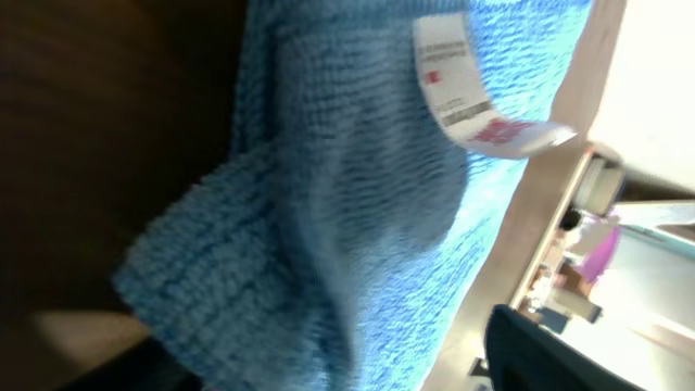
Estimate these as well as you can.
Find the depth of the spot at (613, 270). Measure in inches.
105.9
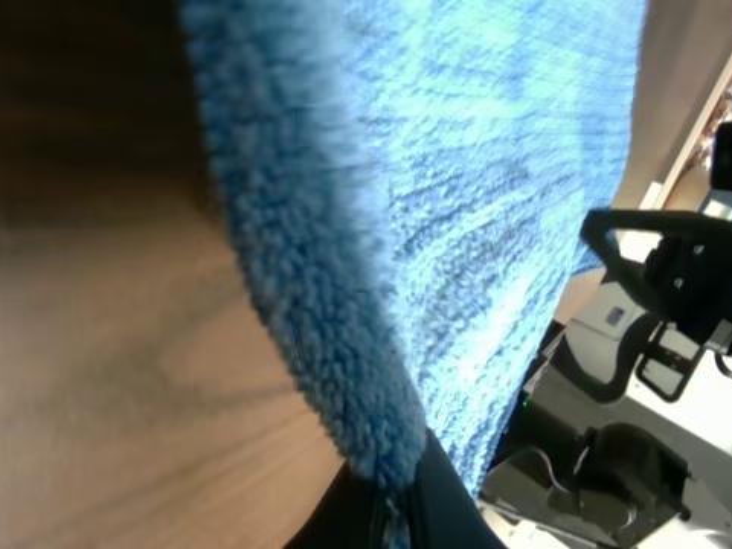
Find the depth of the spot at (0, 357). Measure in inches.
3.5
